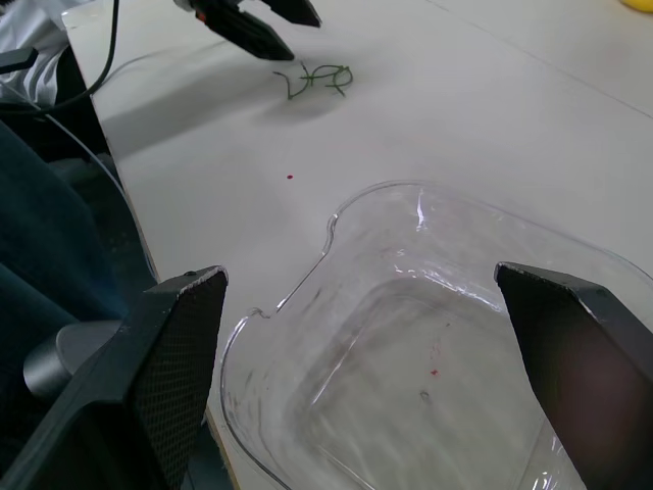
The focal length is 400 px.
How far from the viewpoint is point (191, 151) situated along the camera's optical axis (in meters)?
0.356

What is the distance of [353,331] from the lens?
0.240 metres

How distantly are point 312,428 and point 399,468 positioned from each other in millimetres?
48

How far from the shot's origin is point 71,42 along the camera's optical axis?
1.723ft

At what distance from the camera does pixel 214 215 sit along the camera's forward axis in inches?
12.12

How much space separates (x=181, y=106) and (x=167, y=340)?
38.3cm

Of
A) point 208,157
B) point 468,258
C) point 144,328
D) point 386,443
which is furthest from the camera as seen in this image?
point 208,157

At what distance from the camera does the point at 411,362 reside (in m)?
0.224

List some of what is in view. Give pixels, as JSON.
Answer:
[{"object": "clear bowl", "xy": [389, 337]}]

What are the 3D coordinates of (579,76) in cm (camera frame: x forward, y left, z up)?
(35.5, -22.6, 14.9)

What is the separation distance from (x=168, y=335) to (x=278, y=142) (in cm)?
30.0

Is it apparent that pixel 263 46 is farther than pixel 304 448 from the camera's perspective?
Yes

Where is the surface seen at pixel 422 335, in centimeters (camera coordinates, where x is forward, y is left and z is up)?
(23.2, -5.6, -5.3)

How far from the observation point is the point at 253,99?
15.32 inches

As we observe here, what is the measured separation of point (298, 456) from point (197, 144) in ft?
0.889

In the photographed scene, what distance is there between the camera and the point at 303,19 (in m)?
0.382

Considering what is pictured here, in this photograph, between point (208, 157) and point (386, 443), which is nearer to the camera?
point (386, 443)

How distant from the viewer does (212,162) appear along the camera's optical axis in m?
0.344
